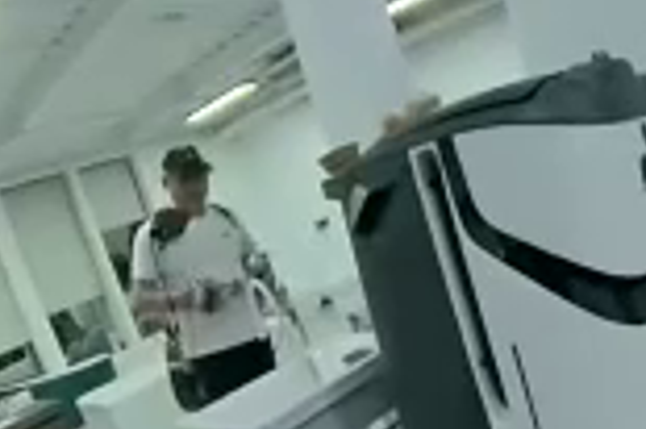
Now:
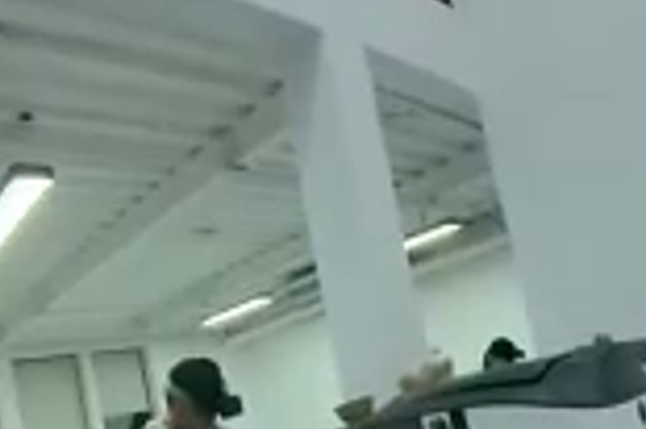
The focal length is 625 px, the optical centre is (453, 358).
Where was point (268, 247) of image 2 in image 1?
[243, 29]
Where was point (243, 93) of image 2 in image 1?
out of view
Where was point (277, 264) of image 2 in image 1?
[254, 46]
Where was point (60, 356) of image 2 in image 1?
[46, 177]
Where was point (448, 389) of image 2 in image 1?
[434, 119]
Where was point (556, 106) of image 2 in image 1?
out of view
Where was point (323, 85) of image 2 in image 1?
out of view
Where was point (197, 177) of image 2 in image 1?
out of view
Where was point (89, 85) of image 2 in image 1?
out of view
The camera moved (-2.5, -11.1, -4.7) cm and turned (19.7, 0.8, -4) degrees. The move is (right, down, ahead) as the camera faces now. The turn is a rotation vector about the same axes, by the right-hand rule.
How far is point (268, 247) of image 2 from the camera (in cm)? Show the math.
Same point in image 1: (243, 29)
Lens distortion: too large to triangulate
Depth by eye ≈ 511.2 cm
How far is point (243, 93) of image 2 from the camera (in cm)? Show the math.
Same point in image 1: out of view, so can't triangulate
Depth by eye ≈ 274.4 cm
